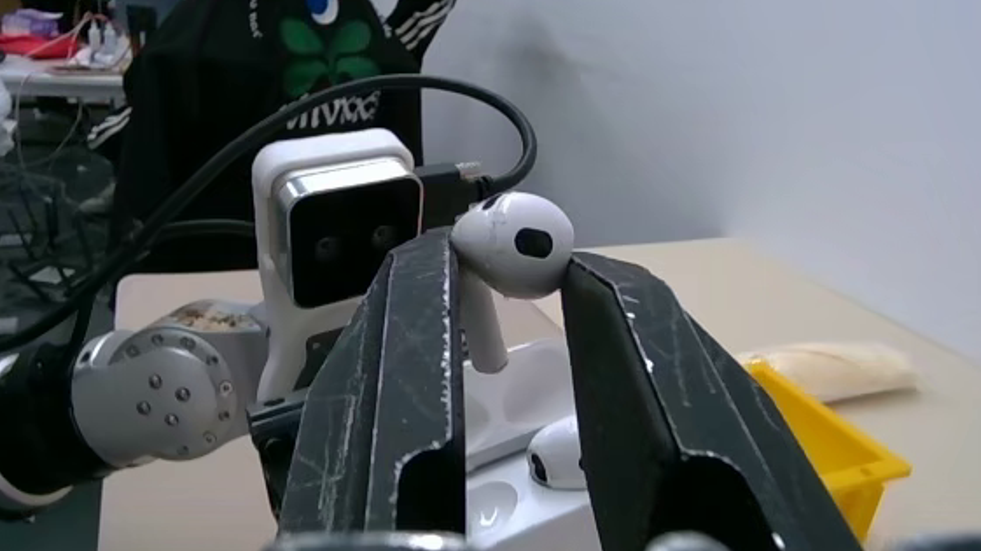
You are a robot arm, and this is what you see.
Q1. Give your best guess for how wide the earbud at (513,238) is.
A1. To grasp the earbud at (513,238), the gripper must open about 1.7 cm.

